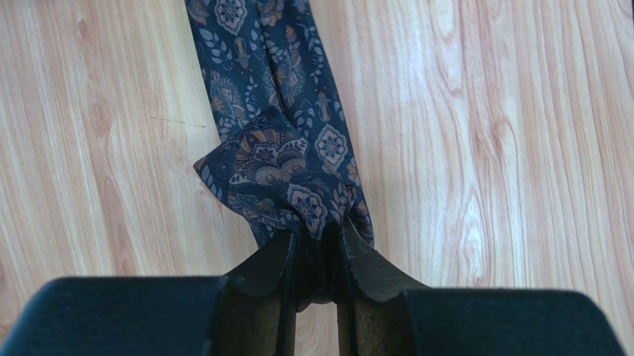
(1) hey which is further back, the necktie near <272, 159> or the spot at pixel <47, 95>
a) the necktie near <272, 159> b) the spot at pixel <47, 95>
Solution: b)
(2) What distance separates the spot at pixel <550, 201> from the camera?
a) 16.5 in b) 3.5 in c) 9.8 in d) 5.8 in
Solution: d)
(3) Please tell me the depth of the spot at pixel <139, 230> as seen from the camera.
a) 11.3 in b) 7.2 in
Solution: b)
